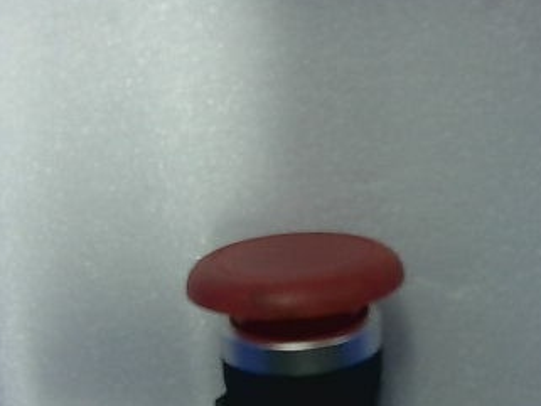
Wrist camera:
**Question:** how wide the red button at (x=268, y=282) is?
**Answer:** Probably around 36 mm.

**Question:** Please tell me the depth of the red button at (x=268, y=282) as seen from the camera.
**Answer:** About 128 mm from the camera.

